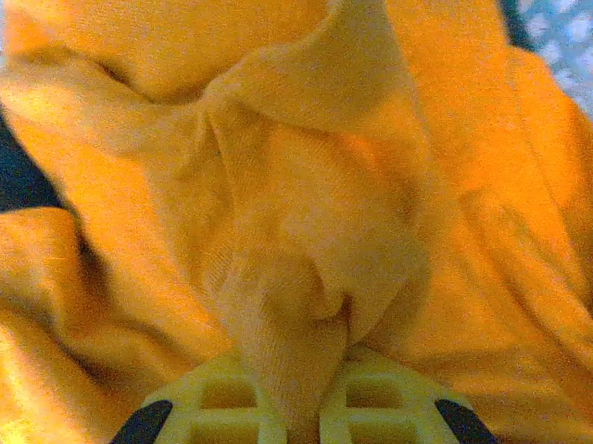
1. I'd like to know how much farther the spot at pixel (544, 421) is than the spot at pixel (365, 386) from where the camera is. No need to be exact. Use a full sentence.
The depth of the spot at pixel (544, 421) exceeds that of the spot at pixel (365, 386) by 2 cm.
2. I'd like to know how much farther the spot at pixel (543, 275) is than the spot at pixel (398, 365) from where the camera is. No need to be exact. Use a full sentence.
The depth of the spot at pixel (543, 275) exceeds that of the spot at pixel (398, 365) by 3 cm.
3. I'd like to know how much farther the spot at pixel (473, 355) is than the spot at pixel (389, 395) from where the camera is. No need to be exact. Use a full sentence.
The depth of the spot at pixel (473, 355) exceeds that of the spot at pixel (389, 395) by 3 cm.
